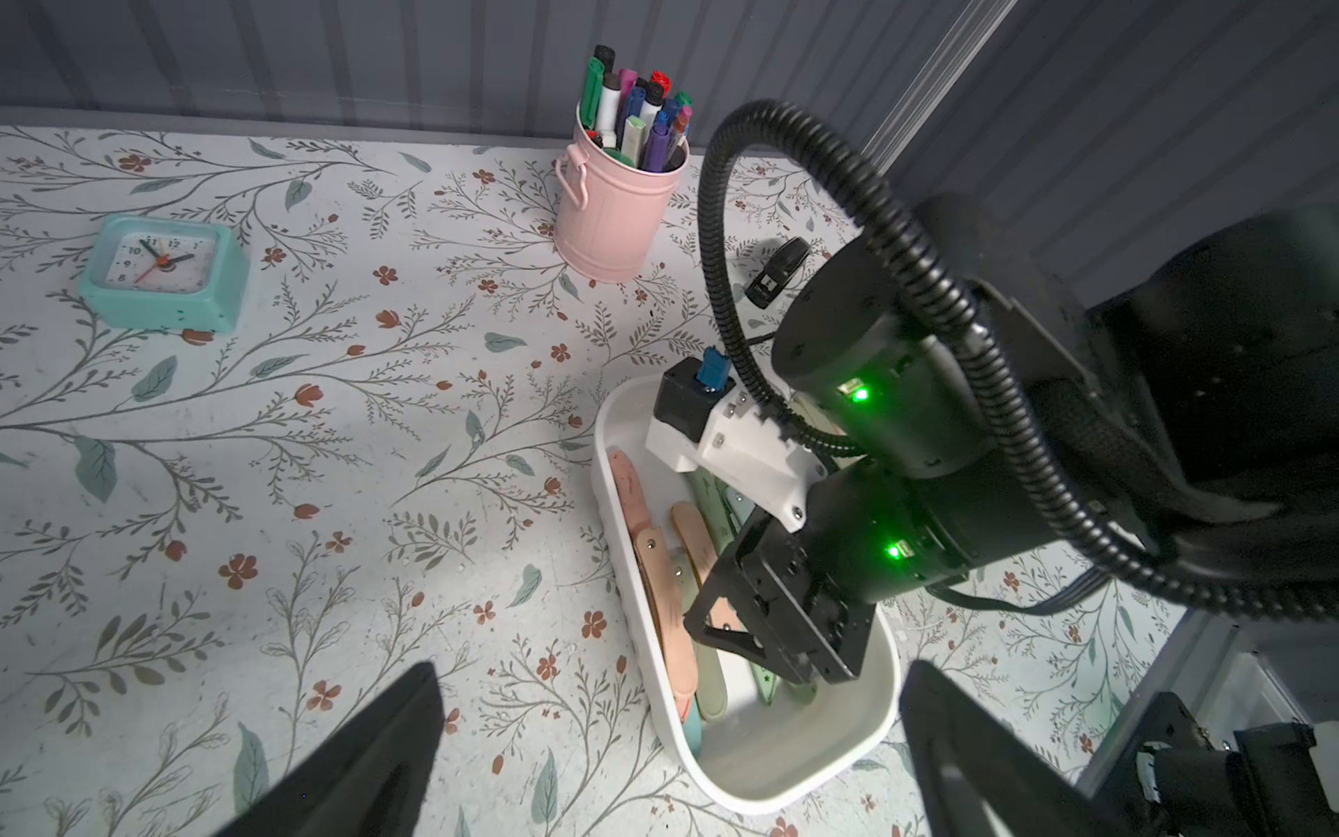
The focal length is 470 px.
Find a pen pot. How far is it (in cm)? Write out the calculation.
Pixel: (616, 199)
Endpoints: (562, 188), (656, 229)
Size in pixels = √((656 - 562)² + (229 - 188)²) = 103 px
Real size ≈ 8.4 cm
Distance = focal length · real size / size in pixels = 470 · 8.4 / 103 = 38.3 cm
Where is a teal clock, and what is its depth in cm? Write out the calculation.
Pixel: (164, 271)
Endpoints: (158, 329), (170, 219)
Size in pixels = √((170 - 158)² + (329 - 219)²) = 111 px
Real size ≈ 6.7 cm
Distance = focal length · real size / size in pixels = 470 · 6.7 / 111 = 28.4 cm
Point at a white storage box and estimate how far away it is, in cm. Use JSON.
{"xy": [778, 748], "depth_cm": 29.2}
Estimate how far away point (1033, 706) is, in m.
0.402
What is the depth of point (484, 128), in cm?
49.5
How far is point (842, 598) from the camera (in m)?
0.214
